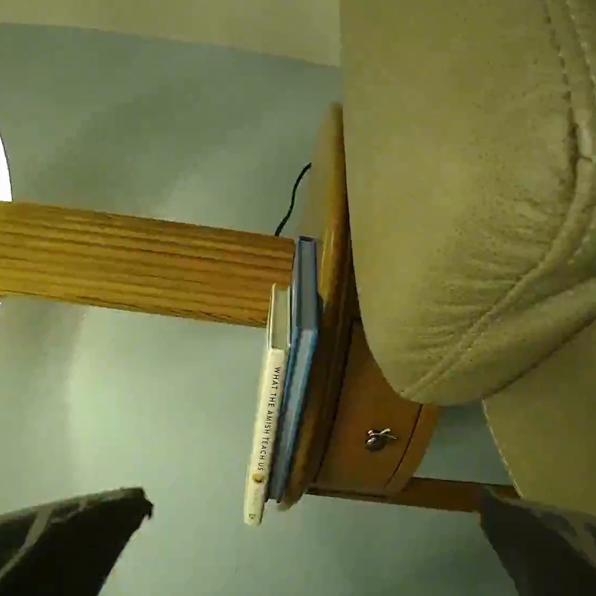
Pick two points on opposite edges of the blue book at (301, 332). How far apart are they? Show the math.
True span ≈ 23.4 cm
Endpoints: (286, 486), (311, 237)
Apparent span = √((311 - 286)² + (486 - 237)²) = 250 px
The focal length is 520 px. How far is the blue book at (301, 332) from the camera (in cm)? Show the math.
Distance = focal length · true span / apparent span = 520 · 23.4 / 250 = 48.7 cm
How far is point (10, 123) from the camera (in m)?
1.11
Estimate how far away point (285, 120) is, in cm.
121.7
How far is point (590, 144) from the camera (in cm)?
11.0
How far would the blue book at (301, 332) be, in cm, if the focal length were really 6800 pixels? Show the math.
Distance = focal length · true span / apparent span = 6800 · 23.4 / 250 = 636.5 cm
